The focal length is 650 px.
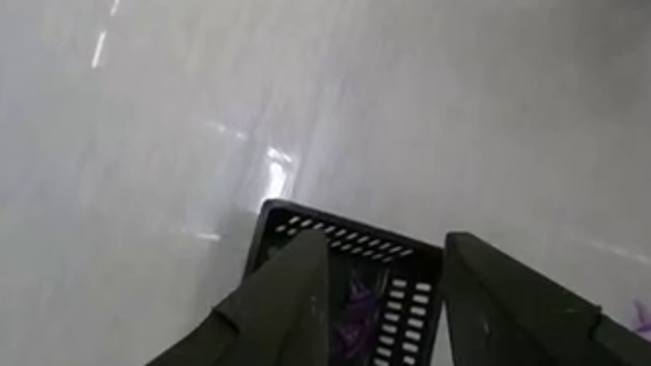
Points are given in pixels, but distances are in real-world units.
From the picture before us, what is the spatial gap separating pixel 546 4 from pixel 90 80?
1.058ft

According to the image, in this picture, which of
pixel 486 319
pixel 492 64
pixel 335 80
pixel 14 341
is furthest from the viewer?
pixel 492 64

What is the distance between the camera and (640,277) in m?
0.471

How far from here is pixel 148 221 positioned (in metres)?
0.369

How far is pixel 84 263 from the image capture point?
14.06 inches

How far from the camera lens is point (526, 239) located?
0.444 meters

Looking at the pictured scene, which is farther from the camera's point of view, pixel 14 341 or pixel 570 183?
pixel 570 183

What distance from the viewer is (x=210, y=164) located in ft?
1.257

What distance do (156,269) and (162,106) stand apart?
0.309ft

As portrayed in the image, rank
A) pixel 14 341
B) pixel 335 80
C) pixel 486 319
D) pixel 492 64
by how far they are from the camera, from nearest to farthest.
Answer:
pixel 486 319 → pixel 14 341 → pixel 335 80 → pixel 492 64

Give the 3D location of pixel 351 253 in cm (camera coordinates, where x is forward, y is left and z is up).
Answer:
(39.4, -1.6, -4.2)

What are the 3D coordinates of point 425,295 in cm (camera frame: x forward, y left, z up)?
(37.0, -5.7, -6.3)

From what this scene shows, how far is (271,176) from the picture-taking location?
0.394 meters

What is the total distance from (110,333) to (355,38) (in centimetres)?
23.2

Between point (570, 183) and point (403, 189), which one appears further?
point (570, 183)

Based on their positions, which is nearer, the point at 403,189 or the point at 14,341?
the point at 14,341

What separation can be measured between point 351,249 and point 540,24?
224 mm

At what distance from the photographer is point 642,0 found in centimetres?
49.6

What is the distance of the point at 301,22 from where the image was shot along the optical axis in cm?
40.8

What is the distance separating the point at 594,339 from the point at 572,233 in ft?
1.357

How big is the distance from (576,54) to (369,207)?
0.202m

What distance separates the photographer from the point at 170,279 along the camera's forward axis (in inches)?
14.58

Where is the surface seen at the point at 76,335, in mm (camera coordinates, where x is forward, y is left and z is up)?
(353, 134, -82)
